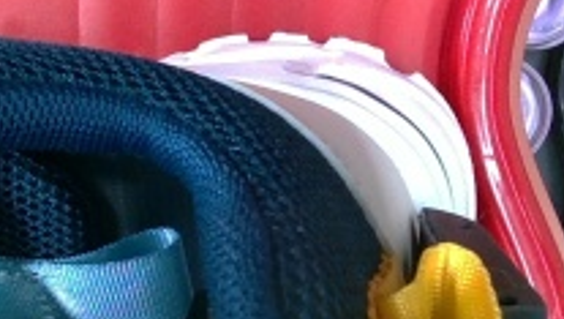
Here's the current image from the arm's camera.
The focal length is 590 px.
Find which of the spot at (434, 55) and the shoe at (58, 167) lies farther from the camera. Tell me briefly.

The spot at (434, 55), I'd say.

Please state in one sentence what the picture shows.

The picture shows a close view of a dark blue mesh shoe with a white sole, set against a red surface.

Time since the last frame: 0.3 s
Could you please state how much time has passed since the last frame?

The time since the last frame is 0.3 s.

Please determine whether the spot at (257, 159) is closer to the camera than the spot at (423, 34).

Yes.

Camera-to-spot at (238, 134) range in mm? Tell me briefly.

Somewhere near 79 mm.

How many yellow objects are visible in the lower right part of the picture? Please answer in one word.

One.

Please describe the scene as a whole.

A dark blue mesh shoe with a thick white sole fills much of the view, with a shiny light blue strip of fabric at the lower left. Behind it is a red surface, and a glossy red curved edge runs down the right side. A bright yellow object and a dark brown piece are visible near the lower right.

